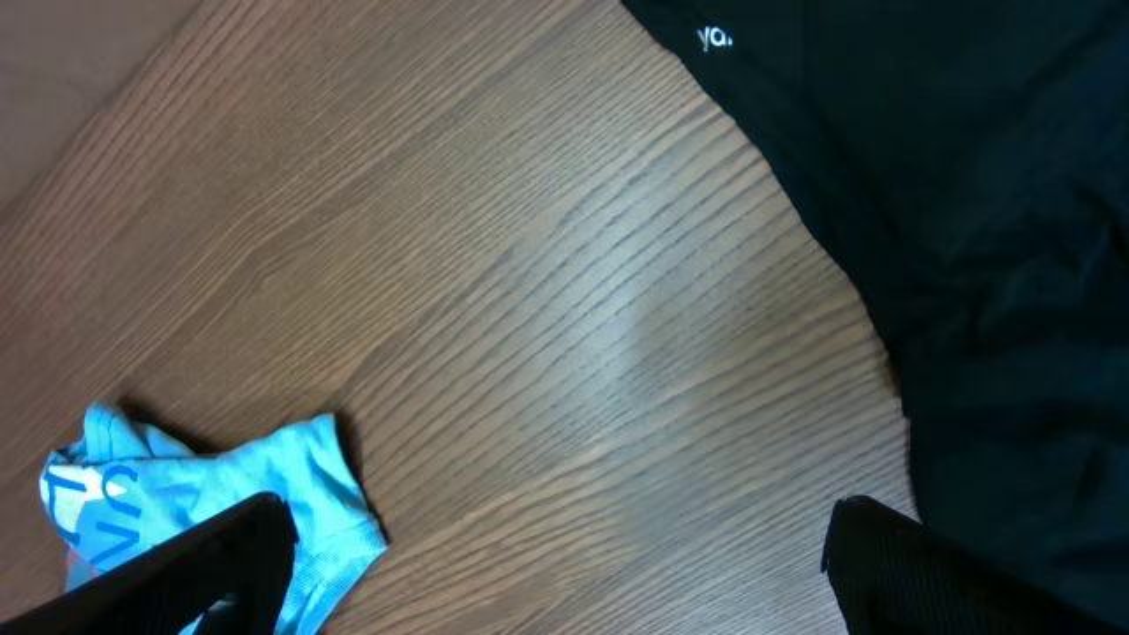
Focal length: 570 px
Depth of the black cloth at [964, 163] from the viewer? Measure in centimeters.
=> 25.8 cm
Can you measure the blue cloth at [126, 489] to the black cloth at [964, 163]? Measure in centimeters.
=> 53.3 cm
